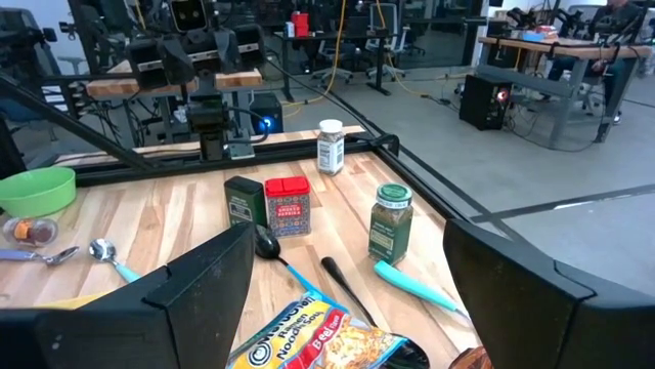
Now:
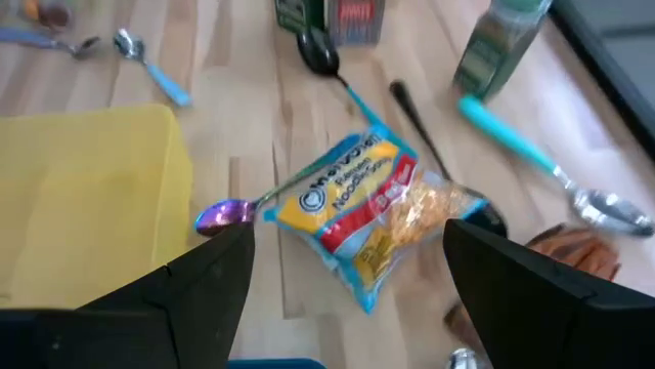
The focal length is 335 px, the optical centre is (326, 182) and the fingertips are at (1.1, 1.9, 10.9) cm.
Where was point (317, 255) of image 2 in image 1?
out of view
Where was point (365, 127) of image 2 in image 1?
[302, 293]
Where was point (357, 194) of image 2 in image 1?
[297, 342]
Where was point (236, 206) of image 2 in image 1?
out of view
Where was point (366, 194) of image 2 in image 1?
[305, 341]
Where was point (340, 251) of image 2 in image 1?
out of view
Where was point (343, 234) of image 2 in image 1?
out of view
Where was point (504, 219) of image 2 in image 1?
[423, 352]
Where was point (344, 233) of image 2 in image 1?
out of view
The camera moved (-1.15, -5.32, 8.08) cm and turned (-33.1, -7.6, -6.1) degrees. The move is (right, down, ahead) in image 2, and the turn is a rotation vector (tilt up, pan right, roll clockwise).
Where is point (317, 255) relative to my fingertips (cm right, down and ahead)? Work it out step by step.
Same point in image 1: out of view, so can't triangulate
Depth ≈ 27.9 cm
Right of the camera = (x - centre x) * depth / focal length = (317 - 326) * 27.9 / 335 = -0.7 cm
Down from the camera = (y - centre y) * depth / focal length = (255 - 182) * 27.9 / 335 = 6.1 cm
From the fingertips = (right, down, depth) - fingertips = (-0.7, 6.1, 27.9) - (1.1, 1.9, 10.9) = (-1.8, 4.2, 17.0) cm
Would closing now pinch that exact spot? no
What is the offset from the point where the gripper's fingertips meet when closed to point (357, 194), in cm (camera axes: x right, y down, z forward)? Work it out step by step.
Same point in image 1: (297, 342)
Lens distortion: small
Corrected for the turn = (297, 342) rotated by (33.1, 7.6, 6.1) degrees = (338, 136)
Disparity in y = 136 - 194 = -58 px
Pixels from centre = 136 - 182 = -46 px
Depth = (focal length * move down - pixels from centre * move ahead) / disparity = (335 * (-5.32) - (-46) * 8.08) / (-58) = (-1782.2 - (-371.68)) / (-58) = -1410.52 / (-58) = 24.3 cm
Right of the camera = (x - centre x) * depth / focal length = (357 - 326) * 24.3 / 335 = 2.2 cm
Down from the camera = (y - centre y) * depth / focal length = (194 - 182) * 24.3 / 335 = 0.9 cm
From the fingertips = (right, down, depth) - fingertips = (2.2, 0.9, 24.3) - (1.1, 1.9, 10.9) = (1.1, -1.0, 13.4) cm
Would closing now pinch that exact spot? no
